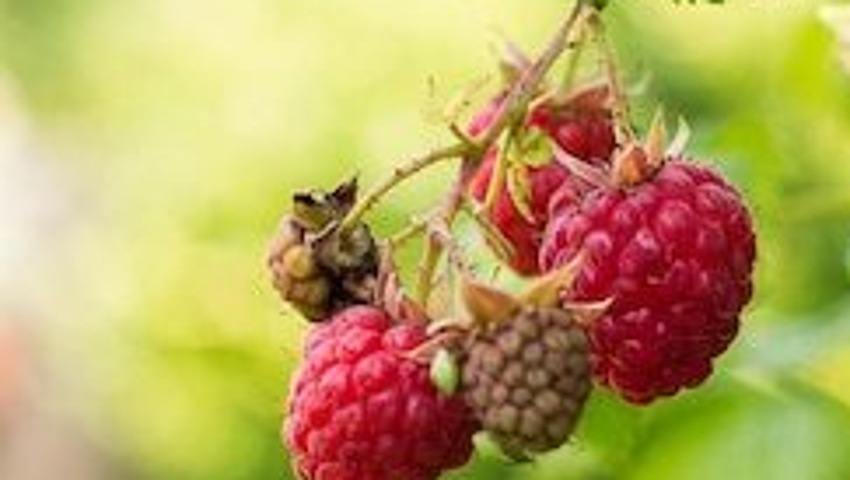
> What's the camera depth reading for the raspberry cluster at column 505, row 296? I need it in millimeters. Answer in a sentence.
The raspberry cluster at column 505, row 296 has a depth from the camera of 304 millimeters.
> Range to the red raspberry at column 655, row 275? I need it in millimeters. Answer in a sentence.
The distance from the camera to the red raspberry at column 655, row 275 comes out to 307 millimeters.
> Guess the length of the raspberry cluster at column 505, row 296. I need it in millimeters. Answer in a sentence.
In the real world, the longest dimension of the raspberry cluster at column 505, row 296 is about 43 millimeters.
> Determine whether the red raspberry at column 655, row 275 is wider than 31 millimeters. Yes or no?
no
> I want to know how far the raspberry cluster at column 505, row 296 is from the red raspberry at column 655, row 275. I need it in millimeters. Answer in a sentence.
A string stretched from the raspberry cluster at column 505, row 296 to the red raspberry at column 655, row 275 would measure 13 millimeters.
